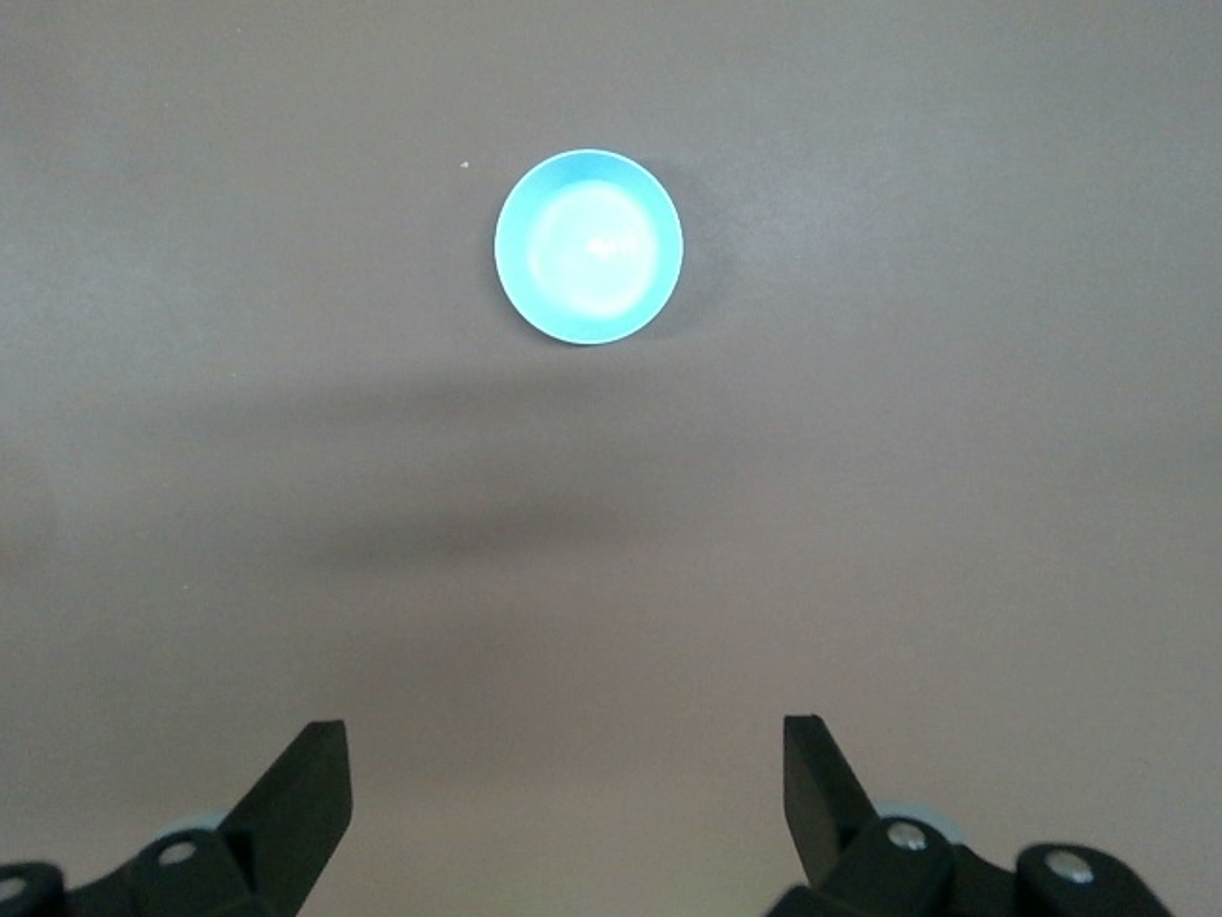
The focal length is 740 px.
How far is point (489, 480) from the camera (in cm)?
54.8
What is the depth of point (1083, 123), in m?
0.479
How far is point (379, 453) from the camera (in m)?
0.546
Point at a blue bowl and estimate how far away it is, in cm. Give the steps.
Position in the image: (587, 228)
Edges: (521, 179), (656, 314)
Size in pixels = √((656 − 521)² + (314 − 179)²) = 191 px
Actual size ≈ 12.3 cm
Depth = focal length × actual size / size in pixels = 740 × 12.3 / 191 = 47.7 cm
